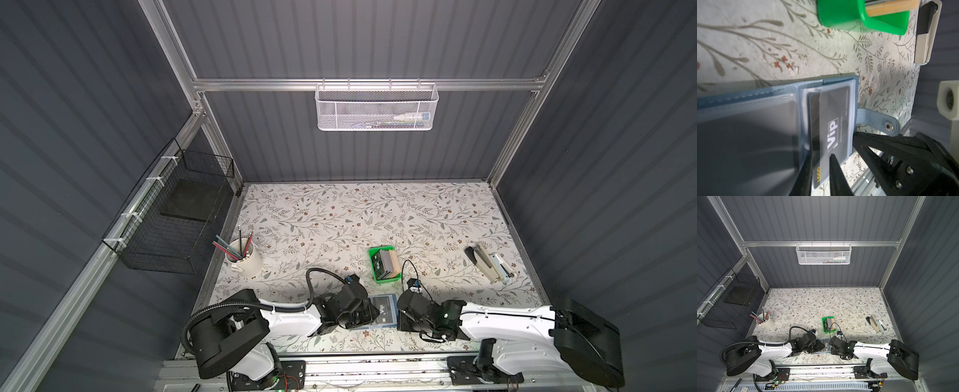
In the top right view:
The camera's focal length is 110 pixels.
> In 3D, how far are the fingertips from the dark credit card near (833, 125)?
0.032 m in a straight line.
